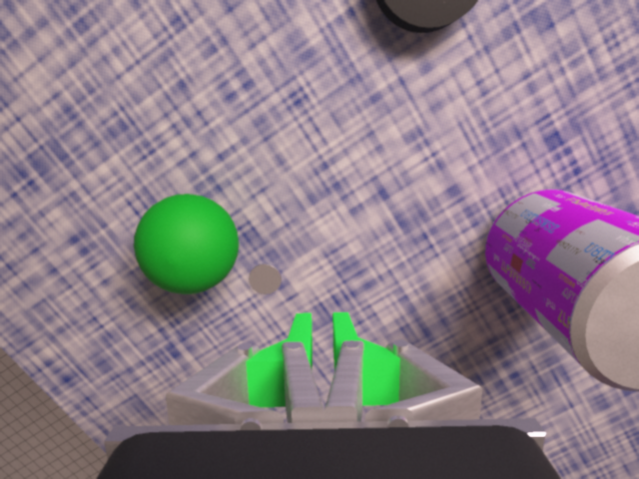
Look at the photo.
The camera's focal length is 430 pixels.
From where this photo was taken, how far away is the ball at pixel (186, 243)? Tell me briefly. Roughly 22.7 cm from the viewpoint.
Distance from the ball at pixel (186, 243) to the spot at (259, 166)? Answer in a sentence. That's roughly 7.3 cm.
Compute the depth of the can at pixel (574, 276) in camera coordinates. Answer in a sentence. I'd say 18.9 cm.
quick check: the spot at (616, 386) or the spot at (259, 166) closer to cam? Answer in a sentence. The spot at (616, 386) is nearer.
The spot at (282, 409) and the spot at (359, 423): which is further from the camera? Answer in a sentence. That's the spot at (282, 409).
